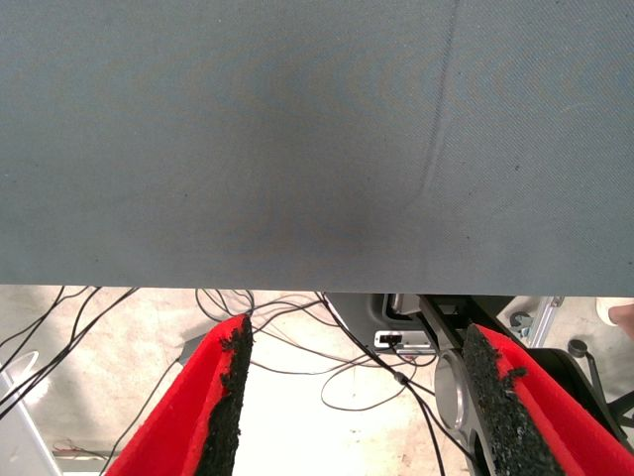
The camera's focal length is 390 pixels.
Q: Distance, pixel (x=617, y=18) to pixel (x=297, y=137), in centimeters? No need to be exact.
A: 15 cm
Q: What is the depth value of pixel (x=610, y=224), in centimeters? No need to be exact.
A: 22 cm
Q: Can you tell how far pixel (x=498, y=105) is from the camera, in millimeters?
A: 187 mm
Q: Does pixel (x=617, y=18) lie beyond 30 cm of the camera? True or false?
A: false
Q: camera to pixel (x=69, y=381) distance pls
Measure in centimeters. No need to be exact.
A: 153 cm
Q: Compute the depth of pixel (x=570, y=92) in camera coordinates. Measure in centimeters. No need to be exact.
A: 18 cm
